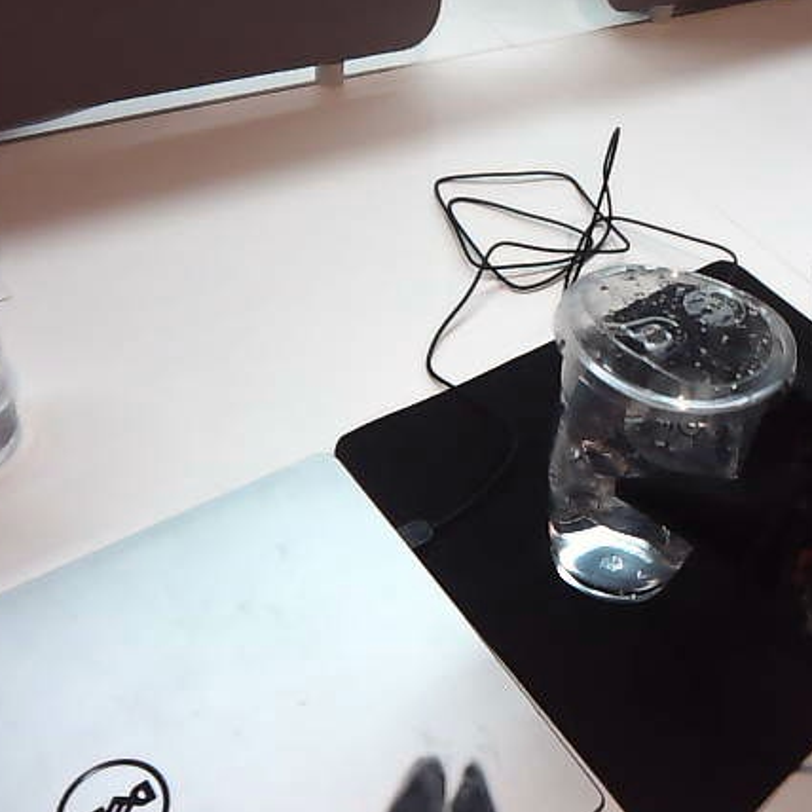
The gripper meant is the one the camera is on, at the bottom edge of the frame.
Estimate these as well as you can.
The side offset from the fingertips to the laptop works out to 13.6 cm to the left.
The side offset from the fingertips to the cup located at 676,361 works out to 6.2 cm to the right.
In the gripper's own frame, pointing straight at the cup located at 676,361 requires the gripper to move down.
